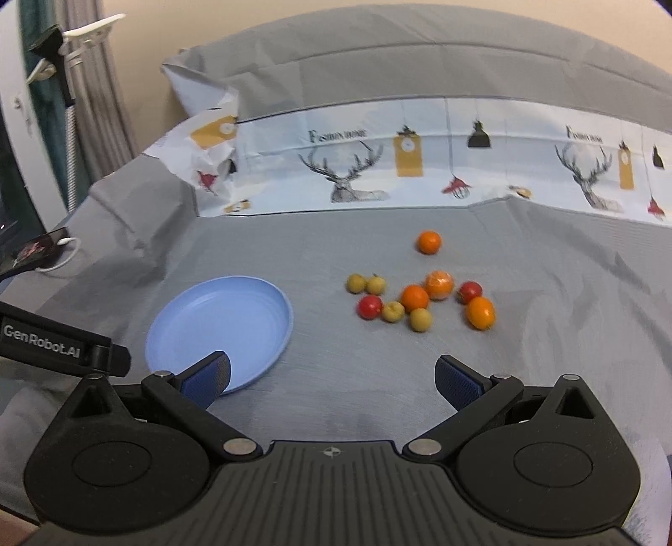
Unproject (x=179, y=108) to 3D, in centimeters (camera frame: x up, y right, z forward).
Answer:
(56.8, -50.4, 82.9)

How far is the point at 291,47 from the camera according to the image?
57.0cm

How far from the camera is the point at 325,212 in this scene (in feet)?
2.057

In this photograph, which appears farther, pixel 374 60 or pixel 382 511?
pixel 374 60

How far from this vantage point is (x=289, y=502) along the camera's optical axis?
0.042m

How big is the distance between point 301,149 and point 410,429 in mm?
626

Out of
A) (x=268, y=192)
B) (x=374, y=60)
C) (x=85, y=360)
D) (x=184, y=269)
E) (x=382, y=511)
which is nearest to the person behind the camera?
(x=382, y=511)

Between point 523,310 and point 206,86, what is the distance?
2.633 feet

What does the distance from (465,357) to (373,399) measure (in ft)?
0.398

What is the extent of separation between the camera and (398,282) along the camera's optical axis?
0.453 metres

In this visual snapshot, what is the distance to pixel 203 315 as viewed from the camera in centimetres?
40.8

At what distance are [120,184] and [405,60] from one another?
618mm

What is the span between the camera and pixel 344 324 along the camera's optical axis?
39.8 centimetres

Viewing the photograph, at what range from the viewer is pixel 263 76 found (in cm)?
60.4

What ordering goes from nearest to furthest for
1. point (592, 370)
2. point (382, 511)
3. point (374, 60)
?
point (382, 511), point (592, 370), point (374, 60)

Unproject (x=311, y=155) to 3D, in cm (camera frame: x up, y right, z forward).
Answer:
(29.3, -5.2, 69.1)

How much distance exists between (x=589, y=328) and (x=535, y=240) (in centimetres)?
21.7

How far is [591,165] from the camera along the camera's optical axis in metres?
0.546

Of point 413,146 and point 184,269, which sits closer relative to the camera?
point 184,269

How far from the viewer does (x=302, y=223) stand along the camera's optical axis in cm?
60.0

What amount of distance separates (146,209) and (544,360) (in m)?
0.642

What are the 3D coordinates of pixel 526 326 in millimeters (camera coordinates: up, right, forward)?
(-60, 256, 359)

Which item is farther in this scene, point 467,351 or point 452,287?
point 452,287
